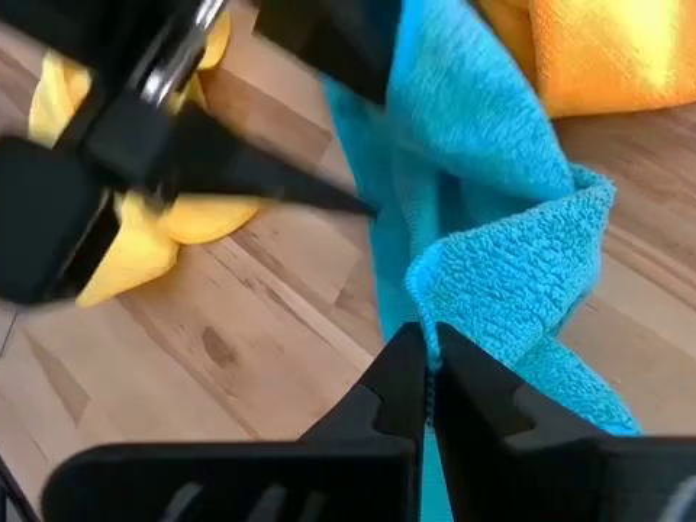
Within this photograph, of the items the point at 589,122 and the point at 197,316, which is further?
the point at 197,316

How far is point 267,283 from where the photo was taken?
28.4 centimetres

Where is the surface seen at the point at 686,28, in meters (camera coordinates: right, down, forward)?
(0.120, -0.083, 0.157)

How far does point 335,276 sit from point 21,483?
14.68 inches

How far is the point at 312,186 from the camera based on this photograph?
17.8cm

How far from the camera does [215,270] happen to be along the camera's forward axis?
306 millimetres

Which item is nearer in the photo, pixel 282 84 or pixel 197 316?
pixel 282 84

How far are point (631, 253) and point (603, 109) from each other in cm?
5.8

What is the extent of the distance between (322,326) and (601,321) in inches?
5.54

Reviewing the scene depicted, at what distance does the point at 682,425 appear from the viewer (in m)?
0.17

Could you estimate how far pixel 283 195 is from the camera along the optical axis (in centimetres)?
17.5

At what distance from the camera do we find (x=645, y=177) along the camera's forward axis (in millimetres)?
180

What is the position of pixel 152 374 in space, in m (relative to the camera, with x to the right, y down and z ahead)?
(-0.135, 0.079, 0.338)

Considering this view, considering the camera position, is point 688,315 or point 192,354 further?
point 192,354

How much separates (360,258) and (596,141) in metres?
0.12

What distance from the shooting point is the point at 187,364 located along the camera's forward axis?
12.57 inches

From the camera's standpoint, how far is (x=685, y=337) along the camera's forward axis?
17.3 centimetres

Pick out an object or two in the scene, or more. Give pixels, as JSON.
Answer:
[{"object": "teal towel", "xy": [471, 313]}]
